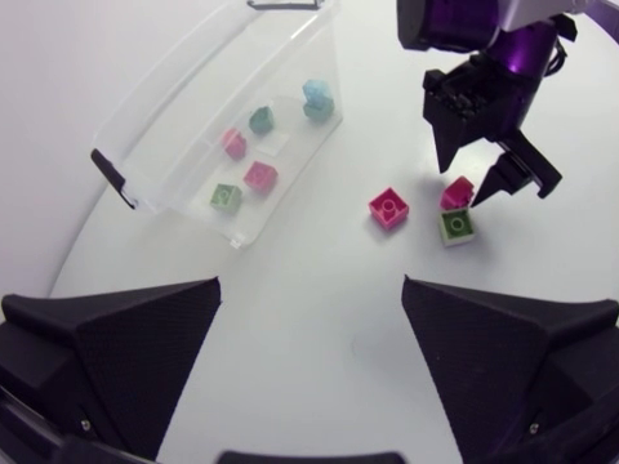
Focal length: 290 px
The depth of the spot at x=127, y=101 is 0.271 metres.
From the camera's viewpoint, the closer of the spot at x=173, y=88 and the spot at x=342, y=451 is the spot at x=342, y=451.
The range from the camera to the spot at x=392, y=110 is 0.370 metres.
